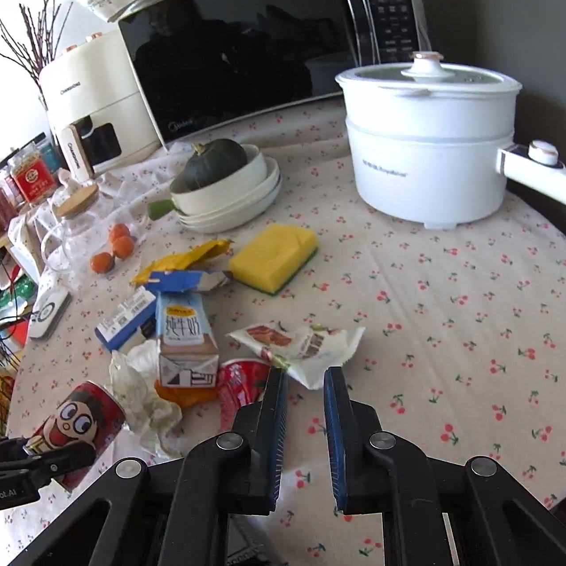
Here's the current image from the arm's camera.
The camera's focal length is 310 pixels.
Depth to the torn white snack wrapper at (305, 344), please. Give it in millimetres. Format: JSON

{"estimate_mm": 244}

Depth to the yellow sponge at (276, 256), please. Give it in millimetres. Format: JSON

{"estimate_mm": 326}

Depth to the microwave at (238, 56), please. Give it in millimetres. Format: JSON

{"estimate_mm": 387}

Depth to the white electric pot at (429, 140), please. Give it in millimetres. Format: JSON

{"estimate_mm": 263}

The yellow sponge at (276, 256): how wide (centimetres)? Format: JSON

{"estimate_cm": 9.0}

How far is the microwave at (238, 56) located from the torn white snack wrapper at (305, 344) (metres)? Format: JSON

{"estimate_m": 0.448}

